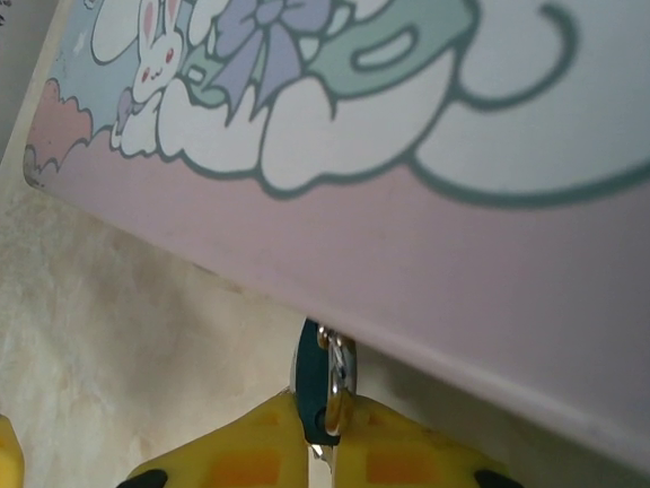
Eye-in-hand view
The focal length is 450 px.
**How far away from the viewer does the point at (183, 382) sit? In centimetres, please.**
~16.6 centimetres.

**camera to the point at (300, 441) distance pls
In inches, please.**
~2.8 inches.

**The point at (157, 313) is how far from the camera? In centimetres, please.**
~19.1 centimetres.

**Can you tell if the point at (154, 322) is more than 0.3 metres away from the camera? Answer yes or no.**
No.

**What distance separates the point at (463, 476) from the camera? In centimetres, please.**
~6.1 centimetres.

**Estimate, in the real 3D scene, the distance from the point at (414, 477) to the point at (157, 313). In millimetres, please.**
~153 millimetres.

